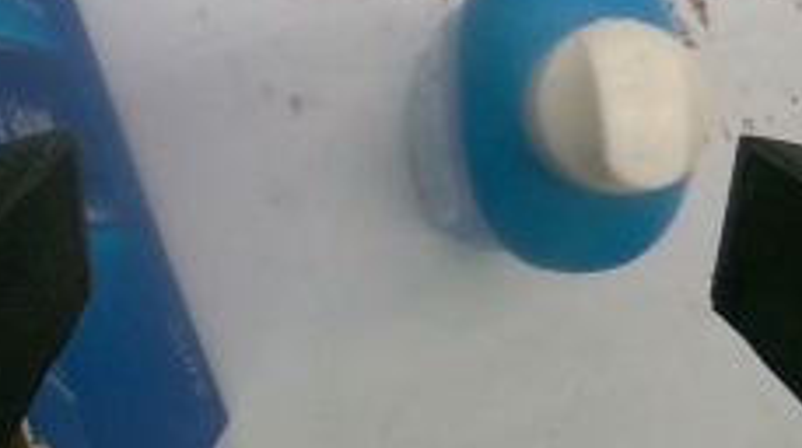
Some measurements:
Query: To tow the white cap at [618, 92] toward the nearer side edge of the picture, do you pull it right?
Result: yes
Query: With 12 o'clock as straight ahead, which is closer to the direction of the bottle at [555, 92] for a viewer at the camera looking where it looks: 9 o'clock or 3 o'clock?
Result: 3 o'clock
